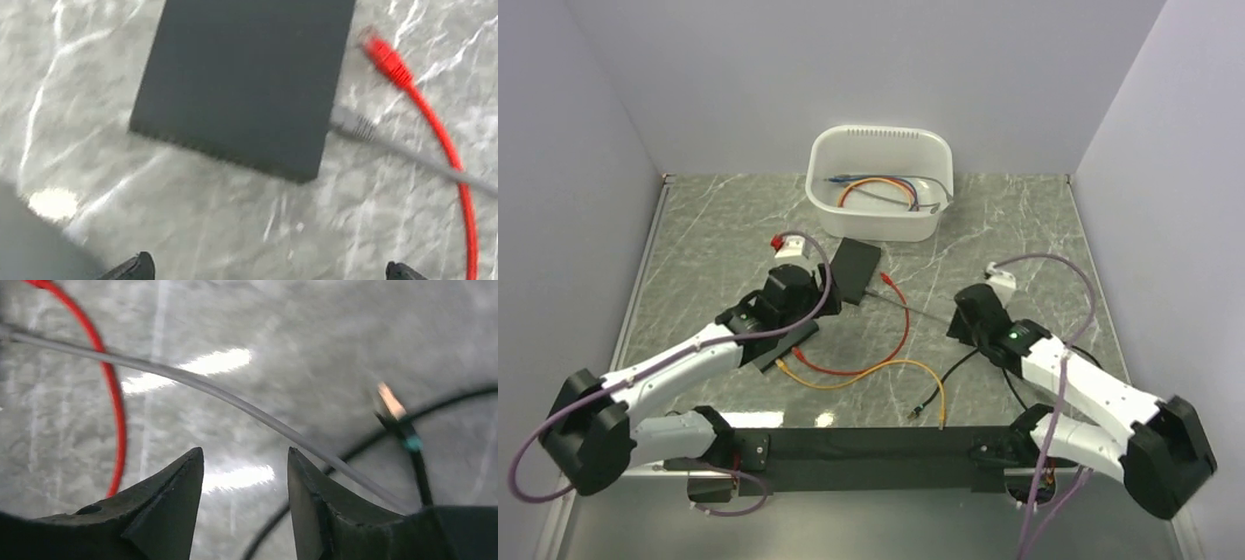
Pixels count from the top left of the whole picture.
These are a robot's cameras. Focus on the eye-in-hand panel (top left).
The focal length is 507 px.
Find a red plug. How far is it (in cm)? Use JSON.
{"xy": [387, 56], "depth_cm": 30.6}
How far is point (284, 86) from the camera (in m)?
0.267
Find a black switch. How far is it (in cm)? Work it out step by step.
Pixel: (252, 35)
Opposite edges: (166, 0), (343, 52)
Apparent size = sqrt((343 - 166)^2 + (52 - 0)^2) = 184 px
Real size: about 9.7 cm
Depth = focal length * real size / apparent size = 507 * 9.7 / 184 = 26.7 cm
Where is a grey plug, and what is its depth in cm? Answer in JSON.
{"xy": [353, 128], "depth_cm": 28.9}
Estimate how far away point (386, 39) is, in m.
0.321
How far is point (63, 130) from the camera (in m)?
0.251
